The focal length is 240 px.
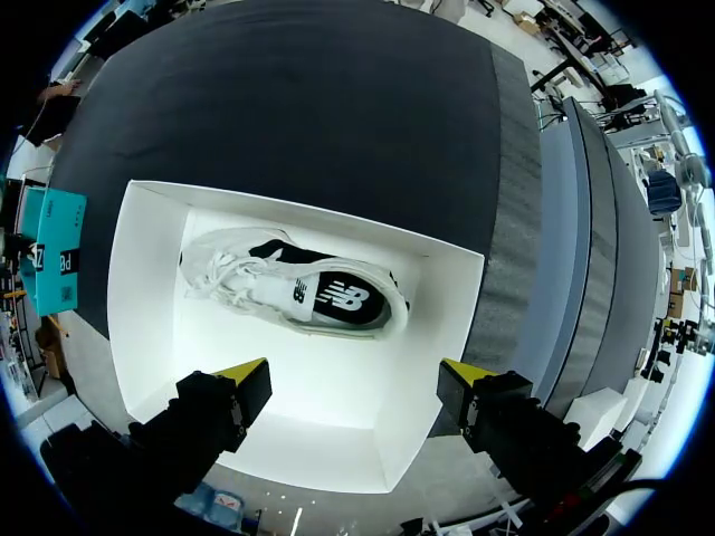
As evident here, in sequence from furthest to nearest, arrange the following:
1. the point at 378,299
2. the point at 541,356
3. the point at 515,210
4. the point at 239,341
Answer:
the point at 541,356 > the point at 515,210 > the point at 239,341 > the point at 378,299

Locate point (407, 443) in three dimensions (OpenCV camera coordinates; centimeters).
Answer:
(6.1, 20.1, 22.2)

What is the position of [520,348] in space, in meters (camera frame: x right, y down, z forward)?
(0.358, 0.164, 0.405)

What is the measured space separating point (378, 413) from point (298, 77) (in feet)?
1.91

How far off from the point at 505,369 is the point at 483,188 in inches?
13.36

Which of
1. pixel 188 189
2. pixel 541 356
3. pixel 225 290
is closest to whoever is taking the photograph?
pixel 188 189

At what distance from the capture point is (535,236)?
1.154ft

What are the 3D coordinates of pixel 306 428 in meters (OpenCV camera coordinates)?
(-0.077, 0.245, 0.311)

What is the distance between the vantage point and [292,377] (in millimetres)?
320

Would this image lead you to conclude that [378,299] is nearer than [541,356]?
Yes

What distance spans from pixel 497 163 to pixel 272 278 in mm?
407

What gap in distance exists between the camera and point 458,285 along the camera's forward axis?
0.22 meters

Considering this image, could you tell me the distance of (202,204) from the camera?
0.879ft

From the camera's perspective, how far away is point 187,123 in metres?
0.28

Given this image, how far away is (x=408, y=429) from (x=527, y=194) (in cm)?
44.4

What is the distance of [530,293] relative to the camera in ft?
1.18

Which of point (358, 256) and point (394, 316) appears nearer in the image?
point (394, 316)

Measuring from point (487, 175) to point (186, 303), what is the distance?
0.54 meters

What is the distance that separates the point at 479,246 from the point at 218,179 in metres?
0.42

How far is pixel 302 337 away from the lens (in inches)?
12.52

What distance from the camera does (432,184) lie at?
32.4 cm

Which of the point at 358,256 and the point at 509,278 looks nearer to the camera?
the point at 358,256

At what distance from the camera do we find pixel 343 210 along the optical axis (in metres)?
0.32
